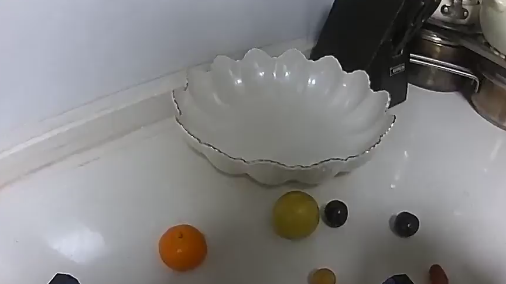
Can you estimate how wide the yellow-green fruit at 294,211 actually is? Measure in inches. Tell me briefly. The yellow-green fruit at 294,211 is roughly 1.8 inches across.
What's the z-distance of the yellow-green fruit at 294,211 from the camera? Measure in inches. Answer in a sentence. As far as I can tell, the yellow-green fruit at 294,211 is 13.7 inches from the camera.
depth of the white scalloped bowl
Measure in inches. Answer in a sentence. Relative to the camera, the white scalloped bowl sits at a depth of 20.3 inches.
